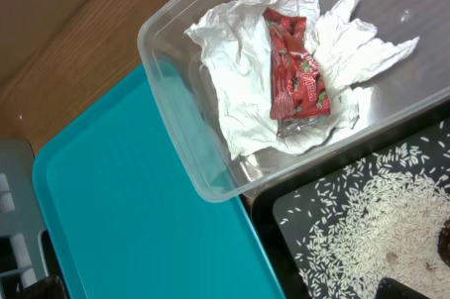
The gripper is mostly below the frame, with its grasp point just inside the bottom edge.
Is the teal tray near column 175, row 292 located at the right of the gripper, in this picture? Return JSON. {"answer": false}
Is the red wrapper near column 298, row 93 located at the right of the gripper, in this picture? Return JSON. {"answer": true}
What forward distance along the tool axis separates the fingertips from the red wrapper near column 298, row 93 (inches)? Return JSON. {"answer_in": 8.7}
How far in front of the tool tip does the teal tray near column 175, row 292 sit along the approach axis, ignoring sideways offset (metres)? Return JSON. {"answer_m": 0.232}
